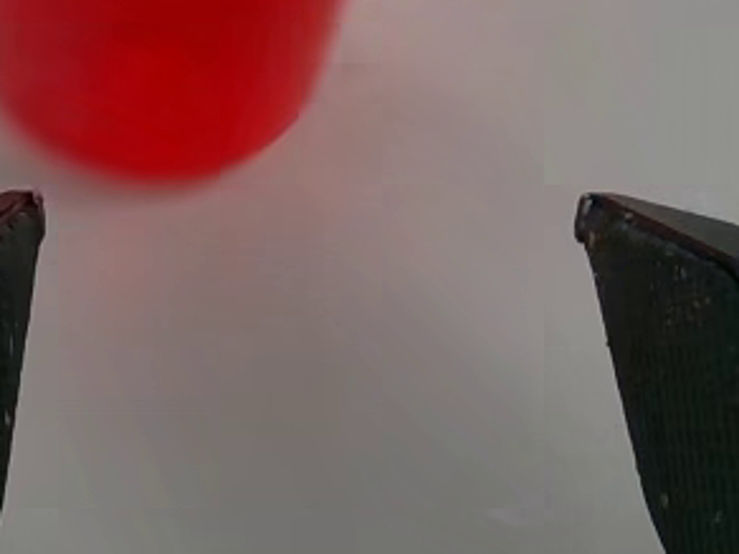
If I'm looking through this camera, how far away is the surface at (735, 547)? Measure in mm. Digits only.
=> 82
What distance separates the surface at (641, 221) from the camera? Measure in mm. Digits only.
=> 96
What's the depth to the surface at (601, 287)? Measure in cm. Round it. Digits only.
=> 11
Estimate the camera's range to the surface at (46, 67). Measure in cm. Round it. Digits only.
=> 18
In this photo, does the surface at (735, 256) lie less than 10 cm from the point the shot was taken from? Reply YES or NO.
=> YES
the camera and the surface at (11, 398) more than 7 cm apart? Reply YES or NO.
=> YES
